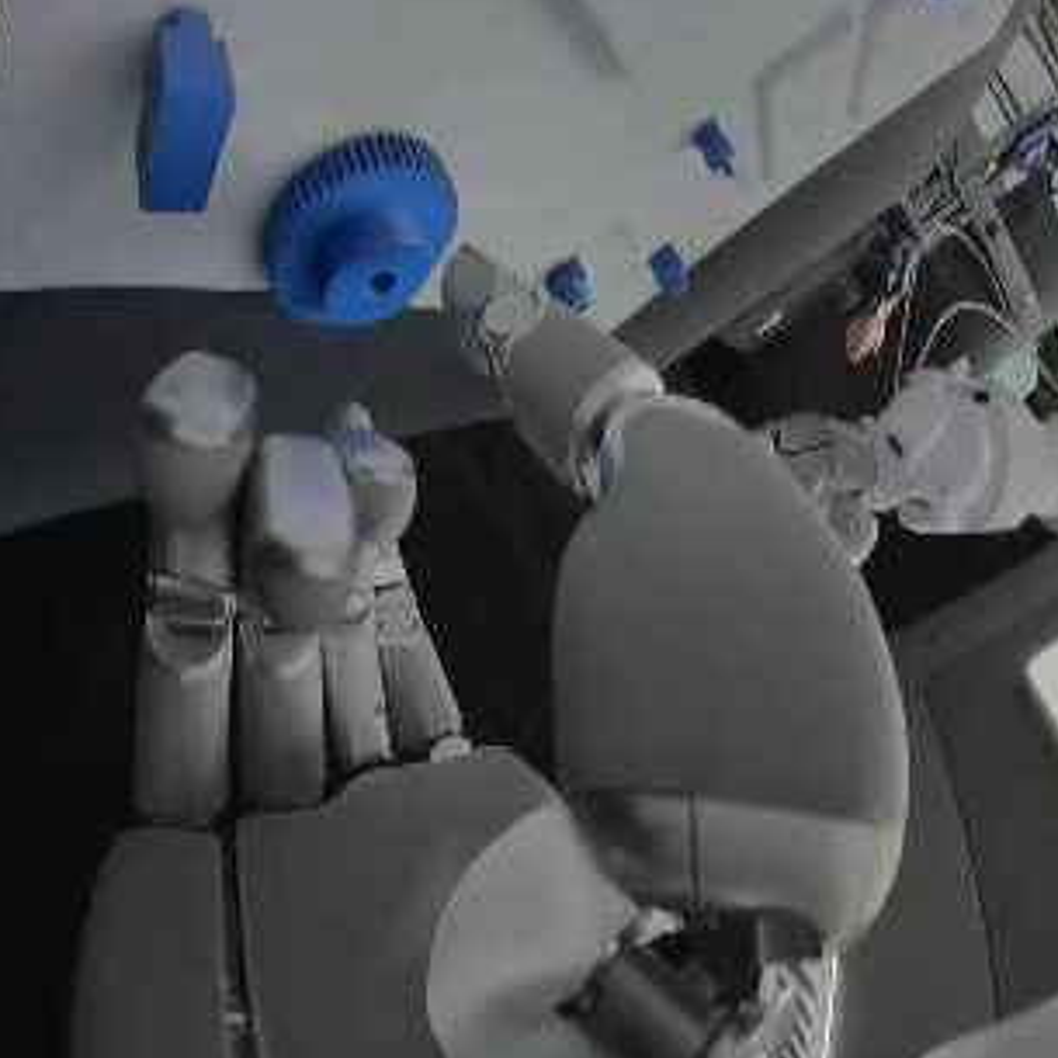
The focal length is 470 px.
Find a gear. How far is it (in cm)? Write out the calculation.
Position in the image: (362, 230)
Endpoints: (359, 137), (359, 324)
Span in the image = 324 − 137 = 187 px
Real span ≈ 4.6 cm
Distance from the camera = focal length × real span ÷ span in the image = 470 × 4.6 ÷ 187 = 11.6 cm
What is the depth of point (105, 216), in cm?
8.4
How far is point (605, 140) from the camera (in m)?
0.152
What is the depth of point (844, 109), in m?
0.182
